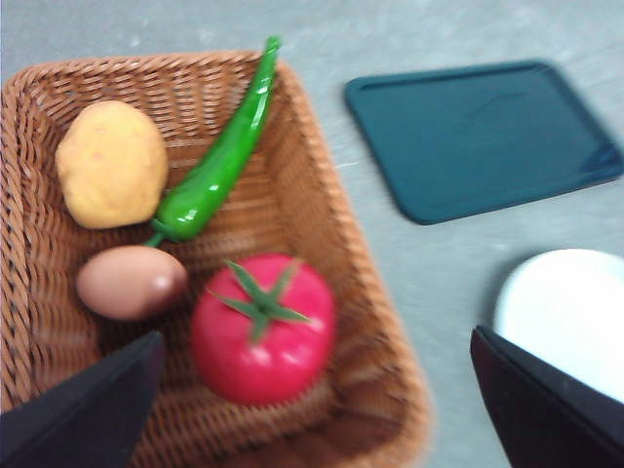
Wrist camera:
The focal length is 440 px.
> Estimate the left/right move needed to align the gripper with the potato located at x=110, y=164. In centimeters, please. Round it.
left by 12
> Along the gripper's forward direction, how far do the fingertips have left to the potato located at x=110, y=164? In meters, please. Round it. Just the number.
0.16
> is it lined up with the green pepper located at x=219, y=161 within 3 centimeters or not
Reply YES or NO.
NO
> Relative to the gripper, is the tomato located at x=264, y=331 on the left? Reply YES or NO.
YES
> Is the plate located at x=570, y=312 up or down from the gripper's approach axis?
down
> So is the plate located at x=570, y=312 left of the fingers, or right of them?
right
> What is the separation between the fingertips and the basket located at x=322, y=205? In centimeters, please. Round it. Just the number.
18
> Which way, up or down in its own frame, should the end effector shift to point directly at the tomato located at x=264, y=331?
down
